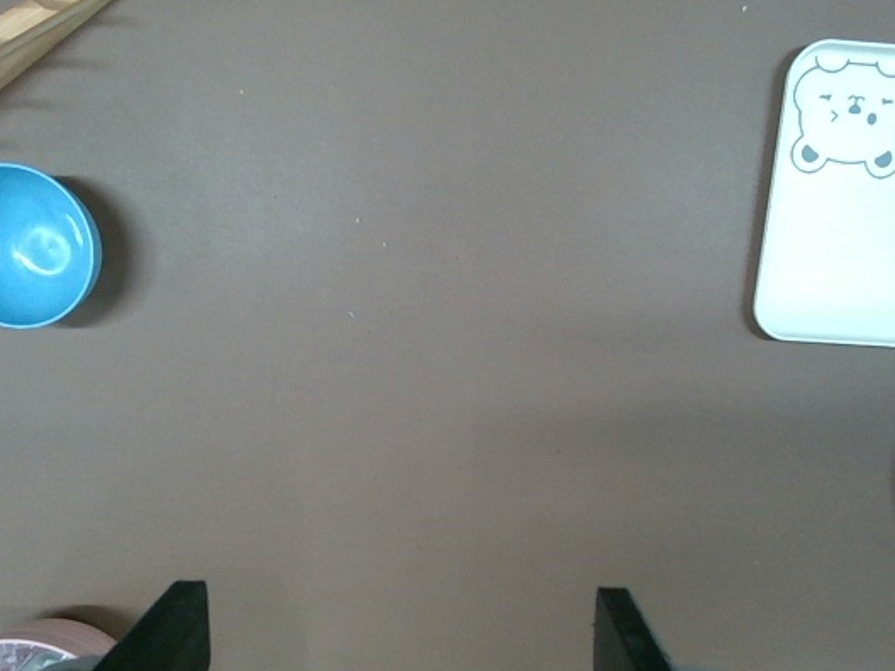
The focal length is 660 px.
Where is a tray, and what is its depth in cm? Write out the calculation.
Position in the image: (870, 258)
Edges: (866, 344), (884, 45)
Apparent size = √((884 - 866)² + (344 - 45)²) = 300 px
Physical size ≈ 27.0 cm
Depth = focal length · physical size / apparent size = 660 · 27.0 / 300 = 59.4 cm
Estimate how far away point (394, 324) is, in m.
0.615
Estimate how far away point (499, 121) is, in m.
0.586
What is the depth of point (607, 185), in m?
0.599
